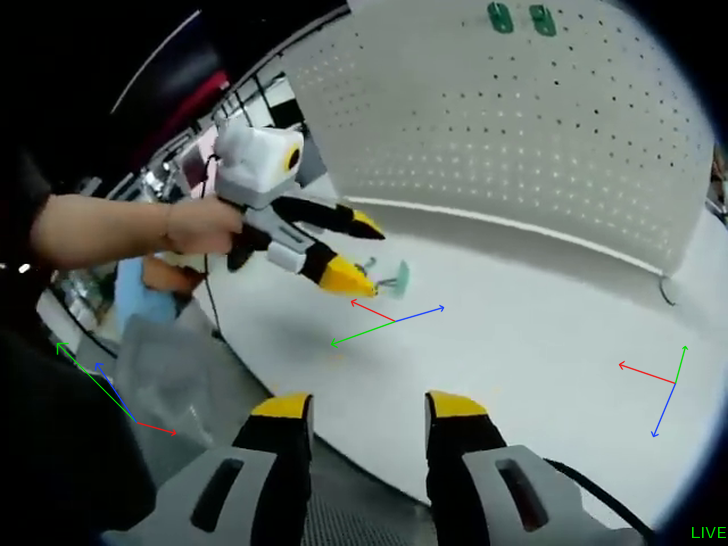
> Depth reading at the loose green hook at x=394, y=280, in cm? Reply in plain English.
It's roughly 32.4 cm from the lens.
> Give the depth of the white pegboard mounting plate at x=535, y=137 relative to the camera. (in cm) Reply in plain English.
I'd say 20.6 cm.
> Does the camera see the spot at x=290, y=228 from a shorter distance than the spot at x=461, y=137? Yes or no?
Yes
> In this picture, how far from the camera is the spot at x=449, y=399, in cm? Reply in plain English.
The spot at x=449, y=399 sits about 9.0 cm away.
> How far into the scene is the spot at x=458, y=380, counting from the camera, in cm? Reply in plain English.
Approximately 21.0 cm.
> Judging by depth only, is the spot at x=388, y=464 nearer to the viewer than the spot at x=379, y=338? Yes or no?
Yes
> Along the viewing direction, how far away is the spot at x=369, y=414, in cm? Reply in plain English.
Close to 21.4 cm.
